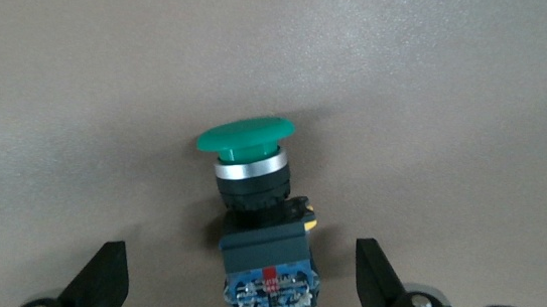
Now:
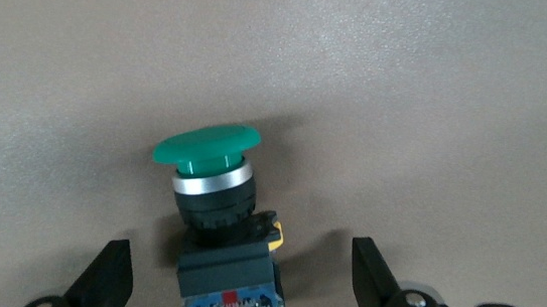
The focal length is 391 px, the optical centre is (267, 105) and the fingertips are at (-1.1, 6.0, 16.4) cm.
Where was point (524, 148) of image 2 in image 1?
[538, 135]
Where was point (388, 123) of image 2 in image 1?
[410, 113]
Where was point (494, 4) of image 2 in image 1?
[507, 1]
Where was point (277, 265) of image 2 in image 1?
[310, 245]
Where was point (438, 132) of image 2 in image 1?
[457, 121]
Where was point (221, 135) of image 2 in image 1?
[259, 125]
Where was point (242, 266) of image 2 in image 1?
[281, 245]
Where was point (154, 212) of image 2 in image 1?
[193, 199]
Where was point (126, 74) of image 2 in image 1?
[166, 72]
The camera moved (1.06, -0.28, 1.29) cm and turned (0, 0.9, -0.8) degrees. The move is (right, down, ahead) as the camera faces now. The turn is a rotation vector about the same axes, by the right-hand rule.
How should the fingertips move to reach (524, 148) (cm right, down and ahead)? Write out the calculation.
Match in image 1: (538, 135)
Lens distortion: small
With the camera's turn undone = (538, 135) rotated by (0, -0.9, 0.8) degrees = (529, 138)
Disparity in y = 138 - 148 = -10 px
Pixels from centre = 138 - 105 = 33 px
Depth = (focal length * move down - pixels from centre * move ahead) / disparity = (391 * (-0.28) - 33 * 1.29) / (-10) = (-109.48 - 42.57) / (-10) = -152.05 / (-10) = 15.2 cm
Right of the camera = (x - centre x) * depth / focal length = (524 - 267) * 15.2 / 391 = 10.0 cm
Down from the camera = (y - centre y) * depth / focal length = (148 - 105) * 15.2 / 391 = 1.7 cm
From the fingertips = (right, down, depth) - fingertips = (10.0, 1.7, 15.2) - (-1.1, 6.0, 16.4) = (11.1, -4.3, -1.2) cm
Between the fingers? no
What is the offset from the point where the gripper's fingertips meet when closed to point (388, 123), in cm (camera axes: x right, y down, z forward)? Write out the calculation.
Match in image 1: (410, 113)
Lens distortion: small
With the camera's turn undone = (410, 113) rotated by (0, -0.9, 0.8) degrees = (403, 115)
Disparity in x = 403 - 388 = 15 px
Pixels from centre = 403 - 267 = 136 px
Depth = (focal length * move right - pixels from centre * move ahead) / disparity = (391 * 1.06 - 136 * 1.29) / 15 = (414.46 - 175.44) / 15 = 239.02 / 15 = 15.9 cm
Right of the camera = (x - centre x) * depth / focal length = (388 - 267) * 15.9 / 391 = 4.9 cm
Down from the camera = (y - centre y) * depth / focal length = (123 - 105) * 15.9 / 391 = 0.7 cm
From the fingertips = (right, down, depth) - fingertips = (4.9, 0.7, 15.9) - (-1.1, 6.0, 16.4) = (6.0, -5.3, -0.5) cm
Between the fingers? no
